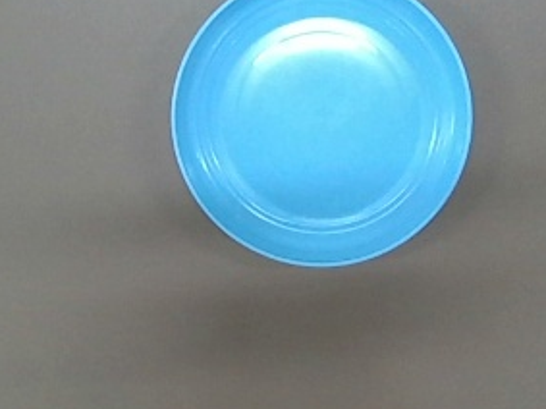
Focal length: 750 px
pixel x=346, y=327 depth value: 54 centimeters
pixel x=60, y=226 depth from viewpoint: 54 centimeters
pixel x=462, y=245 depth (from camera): 53 centimeters
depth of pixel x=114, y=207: 53 centimeters
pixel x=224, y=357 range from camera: 55 centimeters
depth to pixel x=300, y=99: 50 centimeters
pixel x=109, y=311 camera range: 55 centimeters
